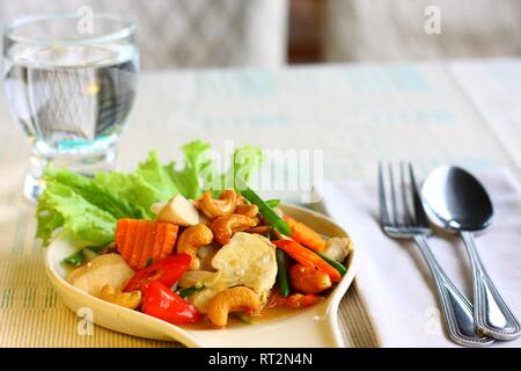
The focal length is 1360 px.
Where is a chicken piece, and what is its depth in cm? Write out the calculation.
Pixel: (248, 262)
Endpoints: (222, 247), (274, 278)
Span in the image = √((274 - 222)² + (278 - 247)²) = 61 px
Actual span ≈ 3.1 cm
Depth = focal length × actual span / span in the image = 1360 × 3.1 / 61 = 69.1 cm
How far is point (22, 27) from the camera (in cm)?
92.6
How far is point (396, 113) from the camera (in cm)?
105.9
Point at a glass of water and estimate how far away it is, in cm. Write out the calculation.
Pixel: (71, 89)
Endpoints: (36, 198), (75, 15)
Span in the image = √((75 - 36)² + (198 - 15)²) = 187 px
Actual span ≈ 12.2 cm
Depth = focal length × actual span / span in the image = 1360 × 12.2 / 187 = 88.7 cm
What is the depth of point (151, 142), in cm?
99.8
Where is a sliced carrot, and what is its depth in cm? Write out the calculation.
Pixel: (308, 257)
Endpoints: (273, 241), (340, 277)
Span in the image = √((340 - 273)² + (277 - 241)²) = 76 px
Actual span ≈ 4.0 cm
Depth = focal length × actual span / span in the image = 1360 × 4.0 / 76 = 71.6 cm
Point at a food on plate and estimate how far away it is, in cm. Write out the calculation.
Pixel: (188, 241)
Endpoints: (39, 211), (343, 274)
Span in the image = √((343 - 39)² + (274 - 211)²) = 310 px
Actual span ≈ 16.3 cm
Depth = focal length × actual span / span in the image = 1360 × 16.3 / 310 = 71.5 cm
